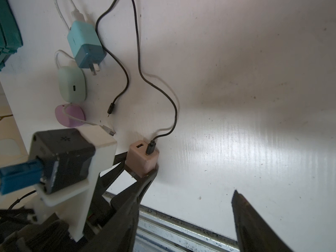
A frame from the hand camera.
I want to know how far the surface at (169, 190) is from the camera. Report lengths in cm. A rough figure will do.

It's 23cm away.

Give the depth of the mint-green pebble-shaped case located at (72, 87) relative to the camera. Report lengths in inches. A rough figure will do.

Depth: 10in.

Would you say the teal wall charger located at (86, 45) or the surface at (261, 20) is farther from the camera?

The teal wall charger located at (86, 45) is further.

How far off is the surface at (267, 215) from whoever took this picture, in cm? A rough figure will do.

15cm from the camera.

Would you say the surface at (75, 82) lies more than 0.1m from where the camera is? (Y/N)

Y

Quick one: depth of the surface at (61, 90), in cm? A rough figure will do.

Close to 27cm.

